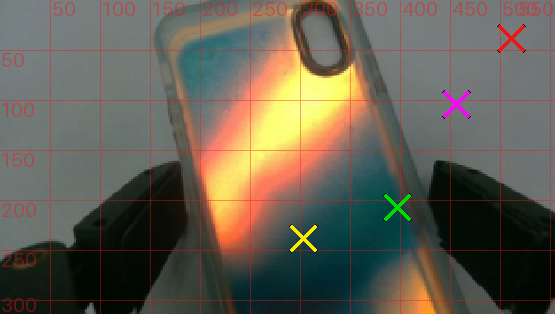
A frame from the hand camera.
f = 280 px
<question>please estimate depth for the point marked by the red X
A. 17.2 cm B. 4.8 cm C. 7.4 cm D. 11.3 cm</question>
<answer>D</answer>
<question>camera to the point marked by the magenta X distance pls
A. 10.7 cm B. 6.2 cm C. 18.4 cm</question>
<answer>A</answer>
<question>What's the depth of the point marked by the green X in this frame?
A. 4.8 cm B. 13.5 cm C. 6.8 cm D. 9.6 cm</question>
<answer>D</answer>
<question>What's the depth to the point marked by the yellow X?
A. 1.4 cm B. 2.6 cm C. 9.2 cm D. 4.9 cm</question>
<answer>C</answer>
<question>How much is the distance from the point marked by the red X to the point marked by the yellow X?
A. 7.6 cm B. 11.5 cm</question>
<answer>B</answer>
